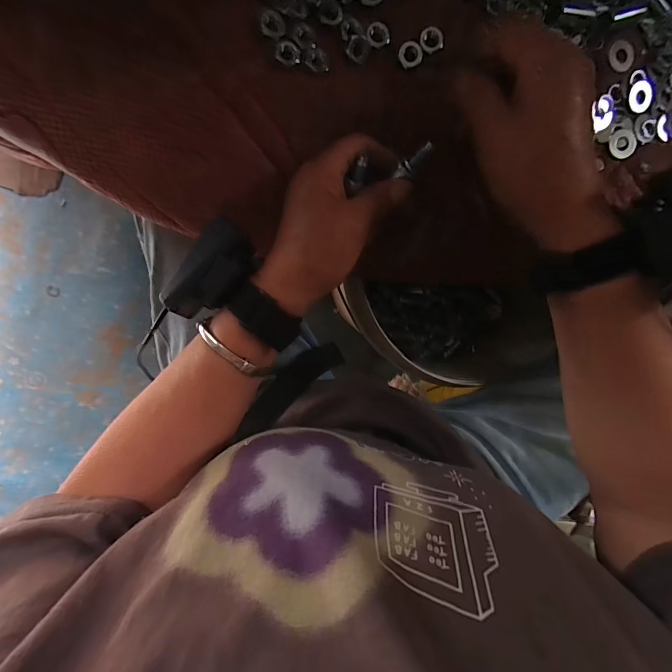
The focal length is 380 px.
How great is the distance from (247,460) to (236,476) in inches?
0.47

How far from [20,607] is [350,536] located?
0.15m

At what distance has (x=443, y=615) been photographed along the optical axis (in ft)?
0.54

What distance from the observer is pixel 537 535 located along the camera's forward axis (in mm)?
215

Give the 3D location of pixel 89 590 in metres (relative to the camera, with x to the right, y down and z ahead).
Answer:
(-0.109, 0.113, 0.168)

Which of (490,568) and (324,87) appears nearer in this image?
(490,568)

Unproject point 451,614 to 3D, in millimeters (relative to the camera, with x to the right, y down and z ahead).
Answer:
(51, 123, 167)

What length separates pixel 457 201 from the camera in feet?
0.96

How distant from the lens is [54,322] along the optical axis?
2.315ft

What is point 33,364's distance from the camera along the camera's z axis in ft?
2.30

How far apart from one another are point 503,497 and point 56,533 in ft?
0.84

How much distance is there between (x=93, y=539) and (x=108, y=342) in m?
0.61

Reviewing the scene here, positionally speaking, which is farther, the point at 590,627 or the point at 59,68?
the point at 59,68

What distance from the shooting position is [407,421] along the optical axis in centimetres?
33.2

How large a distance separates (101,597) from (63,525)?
0.197 feet

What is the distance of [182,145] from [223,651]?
275mm

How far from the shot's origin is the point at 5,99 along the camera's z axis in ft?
0.72

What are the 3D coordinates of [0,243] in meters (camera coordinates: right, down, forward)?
(-0.592, -0.164, 0.672)

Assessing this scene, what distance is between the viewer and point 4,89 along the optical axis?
21.7cm

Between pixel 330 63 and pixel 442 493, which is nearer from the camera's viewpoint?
pixel 442 493

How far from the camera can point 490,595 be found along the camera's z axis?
6.97 inches

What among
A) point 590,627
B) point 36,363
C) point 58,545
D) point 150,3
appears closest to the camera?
point 590,627

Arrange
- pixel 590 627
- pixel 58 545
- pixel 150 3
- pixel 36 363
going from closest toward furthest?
1. pixel 590 627
2. pixel 58 545
3. pixel 150 3
4. pixel 36 363
